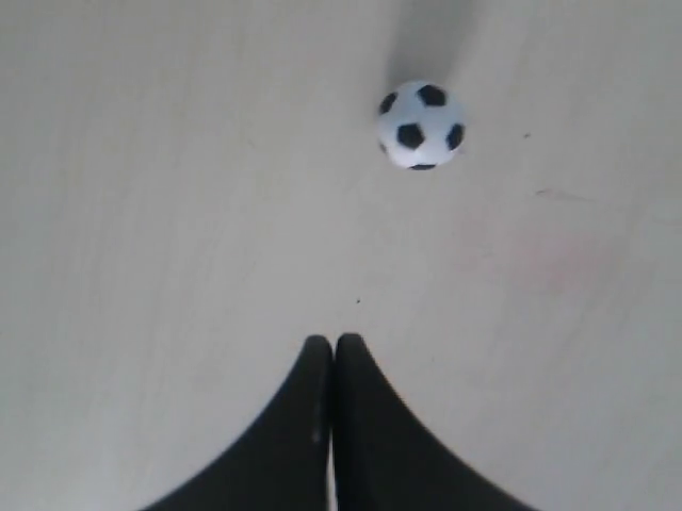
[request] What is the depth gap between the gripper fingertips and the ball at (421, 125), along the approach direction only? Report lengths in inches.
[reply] 4 inches
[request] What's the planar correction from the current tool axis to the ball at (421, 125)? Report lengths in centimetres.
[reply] 3 centimetres right and 4 centimetres up
